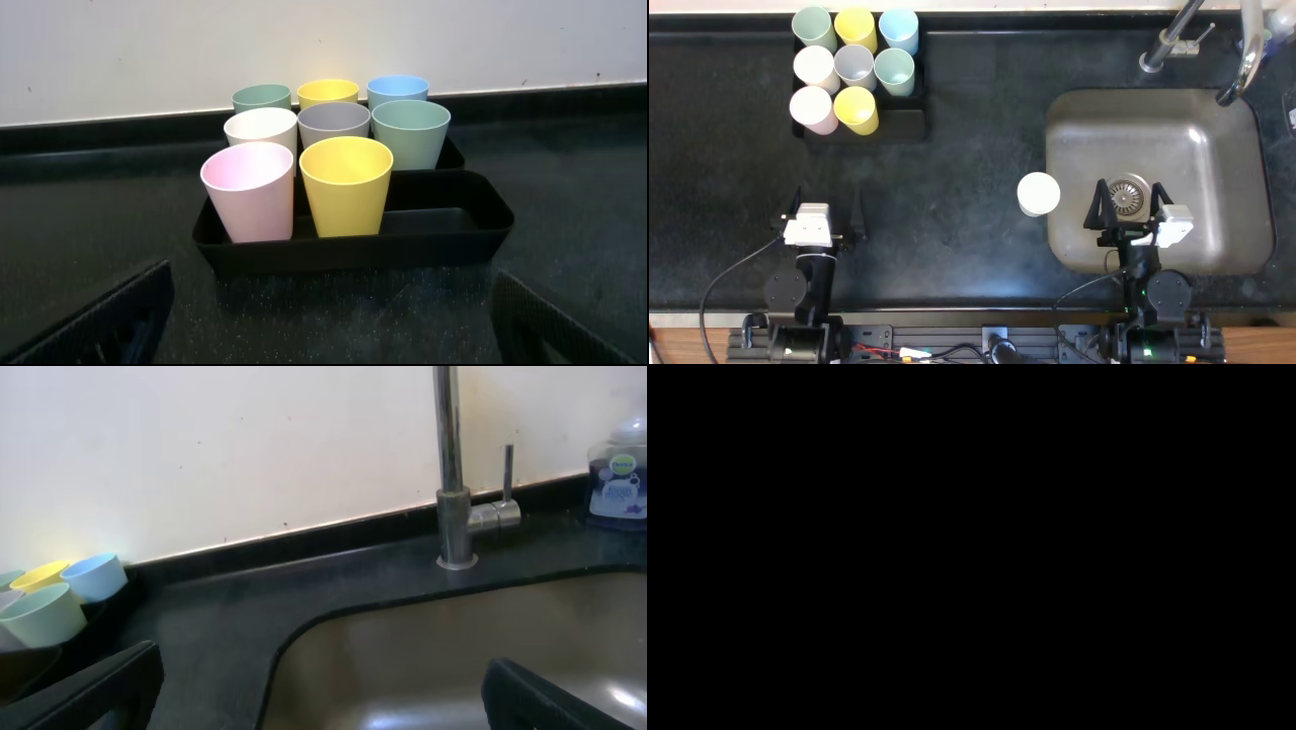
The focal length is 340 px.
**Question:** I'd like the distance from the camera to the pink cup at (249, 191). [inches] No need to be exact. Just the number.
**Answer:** 9

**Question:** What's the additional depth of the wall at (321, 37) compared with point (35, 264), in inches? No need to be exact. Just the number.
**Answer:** 5

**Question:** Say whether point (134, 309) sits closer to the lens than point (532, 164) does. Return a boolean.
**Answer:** true

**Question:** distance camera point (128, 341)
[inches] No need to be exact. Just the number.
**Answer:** 3

